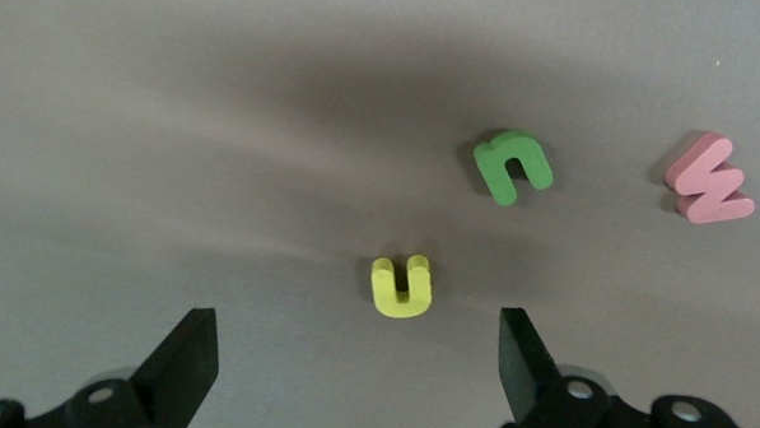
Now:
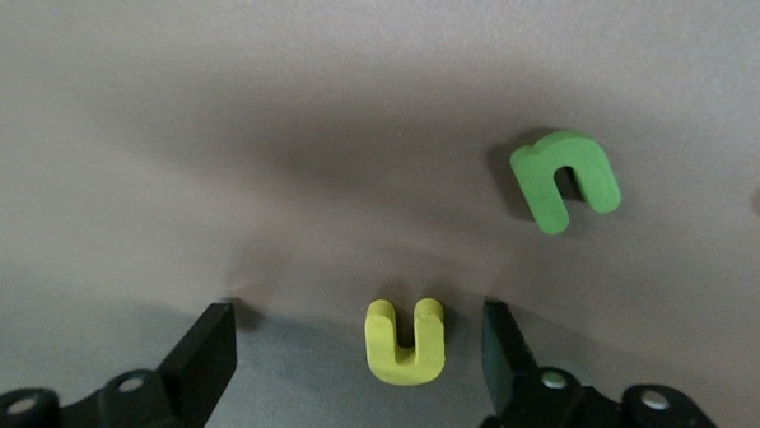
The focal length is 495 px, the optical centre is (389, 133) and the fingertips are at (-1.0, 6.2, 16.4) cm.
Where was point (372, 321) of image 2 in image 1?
[377, 274]
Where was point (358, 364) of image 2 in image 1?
[356, 292]
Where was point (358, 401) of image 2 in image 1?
[358, 324]
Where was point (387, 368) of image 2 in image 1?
[389, 307]
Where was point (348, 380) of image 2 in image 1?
[348, 305]
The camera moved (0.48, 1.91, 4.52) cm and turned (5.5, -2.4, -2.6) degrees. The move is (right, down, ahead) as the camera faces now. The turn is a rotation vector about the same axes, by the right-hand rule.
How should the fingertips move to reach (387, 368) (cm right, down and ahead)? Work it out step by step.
Match in image 1: (389, 307)
Lens distortion: small, but the parallax is too slight for a reliable depth
Estimated depth ≈ 14.4 cm
Right of the camera = (x - centre x) * depth / focal length = (387 - 389) * 14.4 / 495 = -0.1 cm
Down from the camera = (y - centre y) * depth / focal length = (368 - 133) * 14.4 / 495 = 6.8 cm
From the fingertips = (right, down, depth) - fingertips = (-0.1, 6.8, 14.4) - (-1.0, 6.2, 16.4) = (0.9, 0.6, -2.0) cm
Would closing now pinch that exact spot? yes
